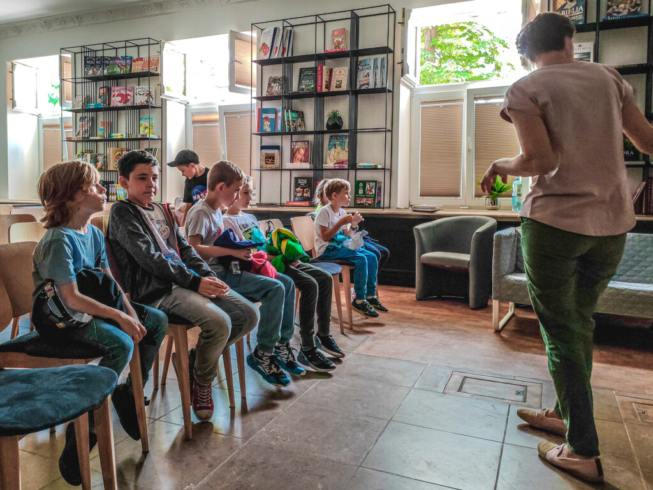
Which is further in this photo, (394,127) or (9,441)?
(394,127)

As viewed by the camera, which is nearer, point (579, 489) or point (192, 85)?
point (579, 489)

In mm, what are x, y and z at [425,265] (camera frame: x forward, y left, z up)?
(4691, -890, -186)

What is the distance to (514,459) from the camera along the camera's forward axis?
1.82m

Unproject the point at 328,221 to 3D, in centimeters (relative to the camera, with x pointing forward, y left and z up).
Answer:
(366, -1, 16)

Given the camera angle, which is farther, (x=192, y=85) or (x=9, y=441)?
(x=192, y=85)

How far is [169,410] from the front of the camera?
7.21ft

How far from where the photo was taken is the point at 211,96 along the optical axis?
682 centimetres

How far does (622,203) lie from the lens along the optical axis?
1.59 meters

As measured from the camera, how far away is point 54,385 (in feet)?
4.01

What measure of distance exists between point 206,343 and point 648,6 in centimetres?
469

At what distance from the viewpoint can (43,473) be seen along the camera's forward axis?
171 centimetres

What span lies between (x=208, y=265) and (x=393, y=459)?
46.3 inches

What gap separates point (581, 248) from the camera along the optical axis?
5.23ft

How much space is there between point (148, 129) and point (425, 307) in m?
4.41

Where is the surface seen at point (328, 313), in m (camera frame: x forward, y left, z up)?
(2.96, -0.01, -0.39)

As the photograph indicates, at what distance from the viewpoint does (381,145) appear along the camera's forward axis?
561 cm

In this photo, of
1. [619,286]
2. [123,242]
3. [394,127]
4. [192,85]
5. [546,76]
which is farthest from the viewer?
[192,85]

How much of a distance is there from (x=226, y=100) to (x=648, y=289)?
207 inches

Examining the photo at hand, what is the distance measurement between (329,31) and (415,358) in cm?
414

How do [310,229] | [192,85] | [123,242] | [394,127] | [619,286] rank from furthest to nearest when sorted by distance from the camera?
[192,85] → [394,127] → [310,229] → [619,286] → [123,242]

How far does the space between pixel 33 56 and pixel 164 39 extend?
2.37 m

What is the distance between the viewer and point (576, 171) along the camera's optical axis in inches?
62.2
